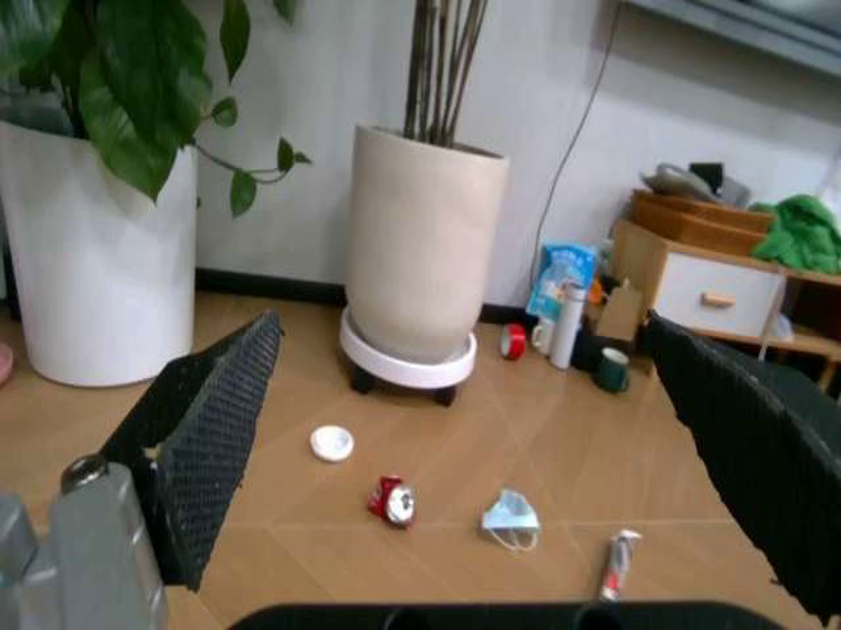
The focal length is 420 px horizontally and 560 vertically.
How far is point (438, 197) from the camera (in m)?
0.948
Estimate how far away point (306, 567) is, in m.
0.695
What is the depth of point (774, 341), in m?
1.526
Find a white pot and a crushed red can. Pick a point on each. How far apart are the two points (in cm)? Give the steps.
White pot: pixel (425, 200), depth: about 94.8 cm
Crushed red can: pixel (389, 502), depth: about 78.1 cm
Difference in the image plane: about 45.9 cm
Depth difference = 94.8 - 78.1 = 16.7 cm
Total distance = sqrt(difference in the image plane^2 + depth difference^2) = sqrt(45.9^2 + 16.7^2) = 48.8 cm
